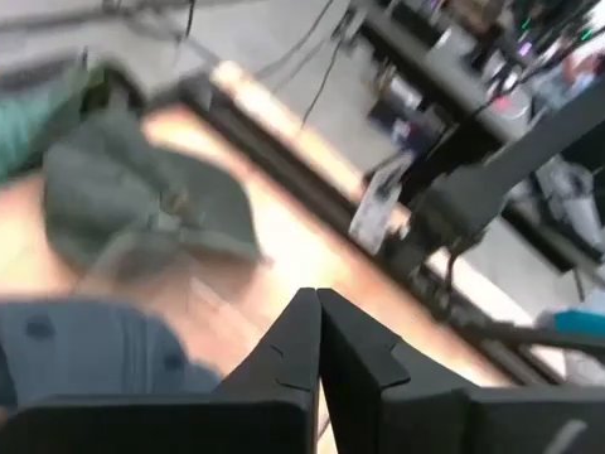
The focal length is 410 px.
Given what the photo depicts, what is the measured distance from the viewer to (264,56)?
2.86 metres

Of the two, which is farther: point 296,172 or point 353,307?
point 296,172

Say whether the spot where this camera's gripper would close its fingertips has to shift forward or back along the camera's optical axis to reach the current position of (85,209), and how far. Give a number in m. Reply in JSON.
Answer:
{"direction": "forward", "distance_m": 0.215}

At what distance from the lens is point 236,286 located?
407 millimetres

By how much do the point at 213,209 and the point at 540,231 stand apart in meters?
0.73

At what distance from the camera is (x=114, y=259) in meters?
0.25

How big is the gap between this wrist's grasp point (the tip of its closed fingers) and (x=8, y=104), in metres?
0.15

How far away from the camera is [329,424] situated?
1.229ft

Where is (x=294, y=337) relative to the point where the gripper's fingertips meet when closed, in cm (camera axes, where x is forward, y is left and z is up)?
(-3.4, 0.4, 0.0)

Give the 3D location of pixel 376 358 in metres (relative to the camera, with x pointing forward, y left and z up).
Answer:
(0.068, -0.012, -0.022)

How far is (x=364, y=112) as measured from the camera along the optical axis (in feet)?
10.59

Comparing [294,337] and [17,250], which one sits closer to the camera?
[294,337]

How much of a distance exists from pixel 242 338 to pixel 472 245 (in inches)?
11.68

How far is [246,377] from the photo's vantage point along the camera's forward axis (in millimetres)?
62

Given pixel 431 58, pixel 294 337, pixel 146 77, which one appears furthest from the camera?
pixel 146 77

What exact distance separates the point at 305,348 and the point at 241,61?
9.289 ft

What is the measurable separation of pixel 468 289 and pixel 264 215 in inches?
14.08

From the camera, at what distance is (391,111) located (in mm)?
3114

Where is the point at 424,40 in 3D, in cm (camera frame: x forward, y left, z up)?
(87.4, -25.2, 38.8)

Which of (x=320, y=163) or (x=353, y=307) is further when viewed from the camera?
(x=320, y=163)

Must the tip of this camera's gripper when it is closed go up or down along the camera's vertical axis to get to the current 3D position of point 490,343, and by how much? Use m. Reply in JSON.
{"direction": "down", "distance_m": 0.142}

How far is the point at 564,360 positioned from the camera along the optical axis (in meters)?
0.67

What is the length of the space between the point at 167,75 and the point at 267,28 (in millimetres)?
1398

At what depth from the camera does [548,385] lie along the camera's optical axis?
0.61 meters

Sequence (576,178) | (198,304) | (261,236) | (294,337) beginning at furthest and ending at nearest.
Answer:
(576,178), (261,236), (198,304), (294,337)

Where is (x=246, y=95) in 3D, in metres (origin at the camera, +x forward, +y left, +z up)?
(0.628, 0.088, 0.203)

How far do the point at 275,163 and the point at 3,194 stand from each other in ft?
1.05
